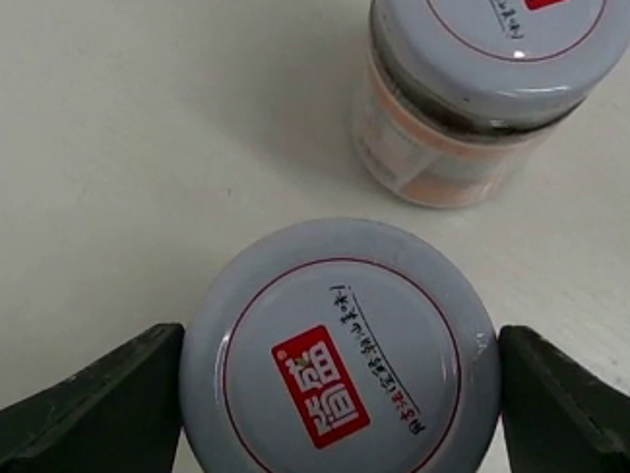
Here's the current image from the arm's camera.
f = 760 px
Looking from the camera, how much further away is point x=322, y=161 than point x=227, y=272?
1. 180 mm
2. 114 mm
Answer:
2.
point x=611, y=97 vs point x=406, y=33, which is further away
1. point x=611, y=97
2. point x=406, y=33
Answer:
1.
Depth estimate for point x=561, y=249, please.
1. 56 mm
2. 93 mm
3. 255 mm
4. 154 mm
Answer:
3.
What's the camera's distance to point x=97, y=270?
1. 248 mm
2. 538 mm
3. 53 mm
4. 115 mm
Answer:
1.
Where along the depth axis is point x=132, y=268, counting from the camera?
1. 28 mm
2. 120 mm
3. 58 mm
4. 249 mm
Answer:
4.
